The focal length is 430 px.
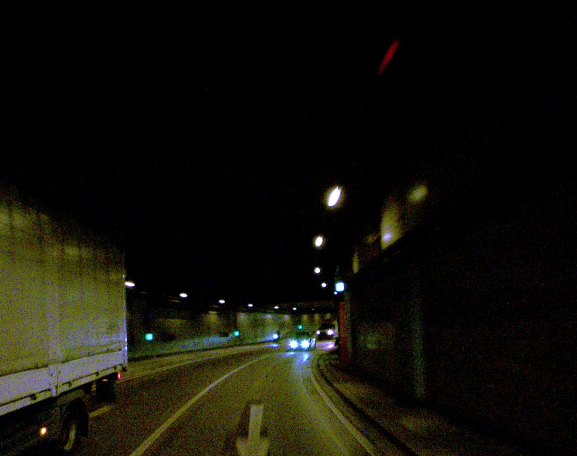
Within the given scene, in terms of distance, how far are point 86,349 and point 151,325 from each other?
25.0 meters

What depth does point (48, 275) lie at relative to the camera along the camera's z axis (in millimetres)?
4248

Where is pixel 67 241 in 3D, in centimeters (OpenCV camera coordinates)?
(-257, 14, 487)

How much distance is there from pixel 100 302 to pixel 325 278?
25.8 meters

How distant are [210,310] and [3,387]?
3813 centimetres

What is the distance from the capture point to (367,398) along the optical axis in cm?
955

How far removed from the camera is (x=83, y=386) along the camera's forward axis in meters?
4.80

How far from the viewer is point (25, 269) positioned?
3.81 m

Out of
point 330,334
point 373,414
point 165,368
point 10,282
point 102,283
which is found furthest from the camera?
point 330,334

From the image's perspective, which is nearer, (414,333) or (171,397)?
(414,333)

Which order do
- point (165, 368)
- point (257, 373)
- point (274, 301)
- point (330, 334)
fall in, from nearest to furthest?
point (257, 373) → point (165, 368) → point (274, 301) → point (330, 334)

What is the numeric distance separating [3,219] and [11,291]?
61cm

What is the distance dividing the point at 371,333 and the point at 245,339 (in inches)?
1496

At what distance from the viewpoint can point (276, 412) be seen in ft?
27.3

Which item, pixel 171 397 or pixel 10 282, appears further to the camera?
pixel 171 397

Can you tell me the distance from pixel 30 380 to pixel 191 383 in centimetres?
1054

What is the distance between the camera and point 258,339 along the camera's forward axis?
176ft

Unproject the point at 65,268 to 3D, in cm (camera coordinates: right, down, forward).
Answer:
(-255, 43, 471)

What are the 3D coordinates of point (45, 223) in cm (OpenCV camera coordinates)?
(-253, -7, 437)

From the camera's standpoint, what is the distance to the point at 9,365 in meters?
3.31

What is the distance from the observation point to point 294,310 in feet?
231

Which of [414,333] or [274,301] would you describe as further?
[274,301]

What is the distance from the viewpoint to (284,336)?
178ft
